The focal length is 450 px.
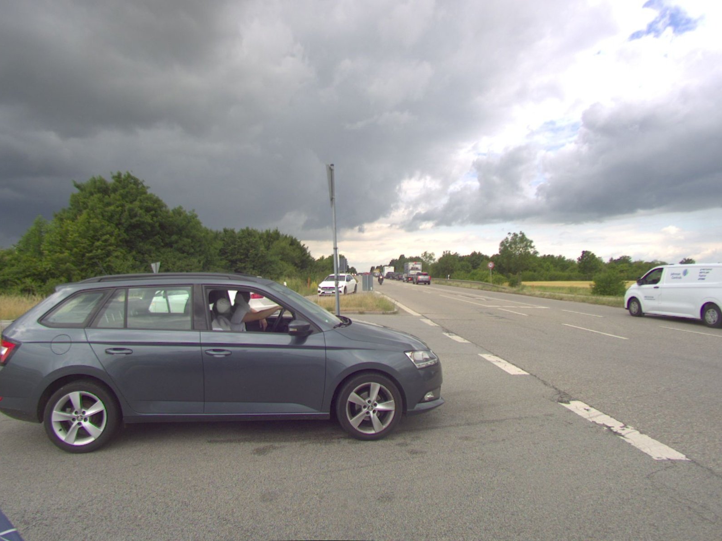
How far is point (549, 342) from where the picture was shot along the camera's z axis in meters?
9.93

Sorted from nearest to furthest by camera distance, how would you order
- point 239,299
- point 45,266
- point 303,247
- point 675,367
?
point 239,299
point 675,367
point 45,266
point 303,247

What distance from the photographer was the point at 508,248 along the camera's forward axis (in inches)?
2123

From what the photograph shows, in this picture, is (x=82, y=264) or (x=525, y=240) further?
(x=525, y=240)

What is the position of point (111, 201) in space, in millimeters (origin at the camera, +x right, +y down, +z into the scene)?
(-18941, -5070, 32807)

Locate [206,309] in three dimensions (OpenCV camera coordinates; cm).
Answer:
(-135, 33, 384)

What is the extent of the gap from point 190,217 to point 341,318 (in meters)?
36.4

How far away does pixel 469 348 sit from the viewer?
9027mm

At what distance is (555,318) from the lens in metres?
15.6

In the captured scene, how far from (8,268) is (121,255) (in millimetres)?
6721

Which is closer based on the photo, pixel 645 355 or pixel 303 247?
pixel 645 355

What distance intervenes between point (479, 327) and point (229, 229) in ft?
114

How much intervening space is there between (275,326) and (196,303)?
122cm

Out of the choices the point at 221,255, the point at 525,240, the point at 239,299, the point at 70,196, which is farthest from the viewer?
the point at 525,240

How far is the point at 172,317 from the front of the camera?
197 inches

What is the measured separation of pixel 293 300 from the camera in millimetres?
3953

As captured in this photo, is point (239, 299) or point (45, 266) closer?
point (239, 299)

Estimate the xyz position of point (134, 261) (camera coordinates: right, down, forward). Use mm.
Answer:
(-17261, -654, 33030)

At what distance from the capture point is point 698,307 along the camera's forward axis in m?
14.6

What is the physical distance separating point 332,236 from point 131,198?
32.1 meters

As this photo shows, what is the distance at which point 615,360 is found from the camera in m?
8.01

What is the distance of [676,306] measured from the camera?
50.8 ft

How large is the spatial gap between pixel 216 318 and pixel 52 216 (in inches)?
1519
